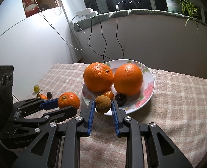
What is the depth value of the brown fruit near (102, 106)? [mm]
~118 mm

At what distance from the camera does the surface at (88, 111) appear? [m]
~0.092 m

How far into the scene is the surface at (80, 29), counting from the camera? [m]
~0.510 m

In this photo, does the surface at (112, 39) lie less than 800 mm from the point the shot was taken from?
Yes

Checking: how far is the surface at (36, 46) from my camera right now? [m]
~0.353 m

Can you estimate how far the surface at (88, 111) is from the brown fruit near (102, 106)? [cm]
~3.1 cm

